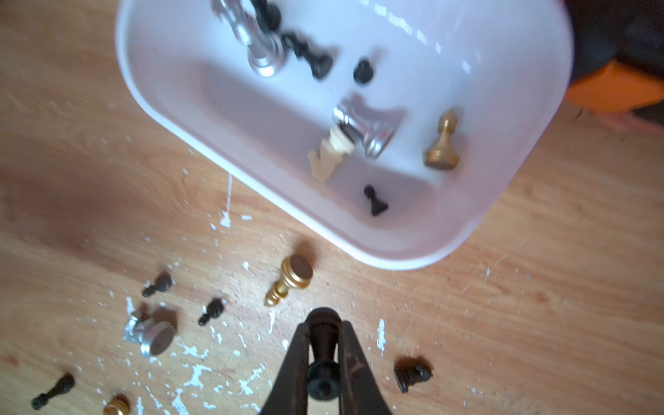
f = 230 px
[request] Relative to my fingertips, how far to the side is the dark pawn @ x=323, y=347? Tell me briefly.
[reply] Maybe 0.1 cm left.
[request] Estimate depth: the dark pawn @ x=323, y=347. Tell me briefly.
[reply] Approximately 8.6 cm.
